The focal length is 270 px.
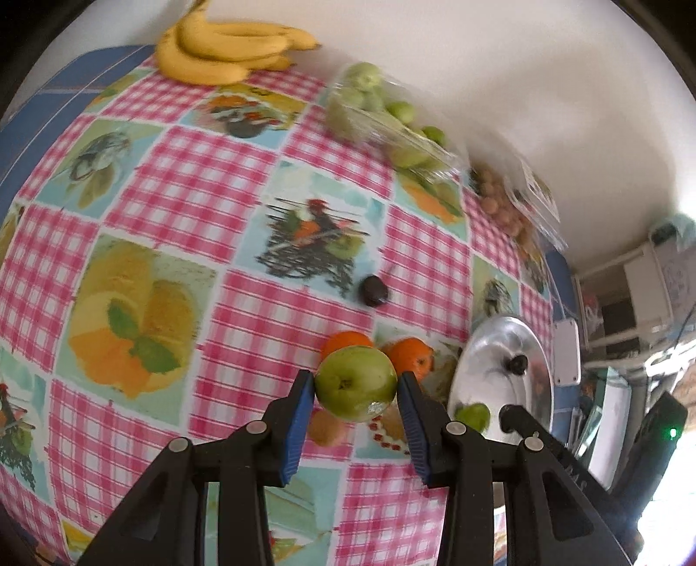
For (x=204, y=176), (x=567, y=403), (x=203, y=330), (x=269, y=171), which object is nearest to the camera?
(x=203, y=330)

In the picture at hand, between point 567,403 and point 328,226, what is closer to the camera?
point 328,226

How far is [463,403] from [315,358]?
16.8 centimetres

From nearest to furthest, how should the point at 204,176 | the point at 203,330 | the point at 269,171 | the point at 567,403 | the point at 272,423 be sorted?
the point at 272,423
the point at 203,330
the point at 204,176
the point at 269,171
the point at 567,403

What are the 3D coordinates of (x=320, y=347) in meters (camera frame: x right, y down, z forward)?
(-0.024, 0.031, 0.202)

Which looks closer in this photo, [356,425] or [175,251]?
[175,251]

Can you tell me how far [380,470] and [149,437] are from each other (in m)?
0.183

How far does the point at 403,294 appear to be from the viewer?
25.0cm

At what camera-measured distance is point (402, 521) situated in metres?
0.188

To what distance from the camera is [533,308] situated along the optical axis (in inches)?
14.54

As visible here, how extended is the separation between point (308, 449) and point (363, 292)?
13.0 centimetres

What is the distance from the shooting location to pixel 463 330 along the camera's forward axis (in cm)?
27.7

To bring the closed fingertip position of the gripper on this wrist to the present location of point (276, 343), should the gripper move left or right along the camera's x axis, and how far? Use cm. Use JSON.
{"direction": "left", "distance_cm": 5.5}

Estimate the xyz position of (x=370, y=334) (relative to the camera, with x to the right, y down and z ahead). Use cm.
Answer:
(1.5, 2.3, 22.4)

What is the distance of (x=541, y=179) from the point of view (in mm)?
353

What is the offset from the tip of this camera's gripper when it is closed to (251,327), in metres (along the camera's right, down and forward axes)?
(-0.072, -0.020, 0.052)

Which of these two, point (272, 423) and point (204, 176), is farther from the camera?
point (204, 176)

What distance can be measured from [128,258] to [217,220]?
0.262 ft

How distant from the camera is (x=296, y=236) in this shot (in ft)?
0.707

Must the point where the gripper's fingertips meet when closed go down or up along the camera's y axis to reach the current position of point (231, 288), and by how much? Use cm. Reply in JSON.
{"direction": "up", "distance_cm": 4.8}

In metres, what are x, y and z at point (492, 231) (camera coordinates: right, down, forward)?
(0.217, -0.116, 0.363)

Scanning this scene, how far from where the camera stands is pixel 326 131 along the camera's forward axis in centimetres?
26.4

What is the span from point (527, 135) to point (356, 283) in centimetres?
41.0

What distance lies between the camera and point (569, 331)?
1.203 ft

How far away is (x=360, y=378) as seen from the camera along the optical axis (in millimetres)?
109

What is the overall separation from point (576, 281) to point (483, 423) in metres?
0.640

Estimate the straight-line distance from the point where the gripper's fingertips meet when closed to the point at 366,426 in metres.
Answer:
0.095
